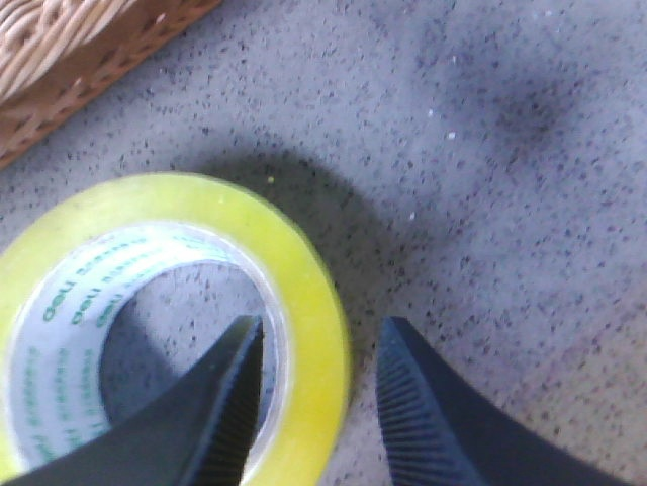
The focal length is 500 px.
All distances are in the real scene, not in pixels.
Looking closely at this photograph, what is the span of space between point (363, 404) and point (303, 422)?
0.147 ft

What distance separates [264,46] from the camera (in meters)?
0.217

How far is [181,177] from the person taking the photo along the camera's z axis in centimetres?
15.7

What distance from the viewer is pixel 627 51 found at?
0.655 feet

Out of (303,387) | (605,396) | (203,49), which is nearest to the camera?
(303,387)

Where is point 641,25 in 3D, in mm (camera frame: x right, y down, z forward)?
(130, -83, 202)

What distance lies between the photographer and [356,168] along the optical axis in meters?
0.200

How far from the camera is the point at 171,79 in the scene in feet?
0.712

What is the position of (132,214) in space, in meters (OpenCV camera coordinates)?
(-0.058, -0.005, 0.155)

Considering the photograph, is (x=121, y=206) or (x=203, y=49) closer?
(x=121, y=206)

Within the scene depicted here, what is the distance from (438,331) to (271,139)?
0.101 metres

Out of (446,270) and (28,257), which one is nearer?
(28,257)

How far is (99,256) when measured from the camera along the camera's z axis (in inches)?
6.29

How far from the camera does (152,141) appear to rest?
211 mm

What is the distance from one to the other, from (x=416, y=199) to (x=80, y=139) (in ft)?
0.471

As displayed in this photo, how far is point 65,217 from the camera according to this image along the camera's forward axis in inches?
6.18

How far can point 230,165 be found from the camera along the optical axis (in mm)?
205

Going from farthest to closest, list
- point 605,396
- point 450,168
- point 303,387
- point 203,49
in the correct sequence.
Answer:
point 203,49
point 450,168
point 605,396
point 303,387

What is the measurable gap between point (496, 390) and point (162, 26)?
184 mm

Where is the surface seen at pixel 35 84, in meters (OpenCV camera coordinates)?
(-0.098, -0.051, 0.174)

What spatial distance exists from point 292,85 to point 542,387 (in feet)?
0.490

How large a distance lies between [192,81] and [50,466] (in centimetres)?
18.3

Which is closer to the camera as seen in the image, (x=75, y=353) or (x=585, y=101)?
(x=75, y=353)
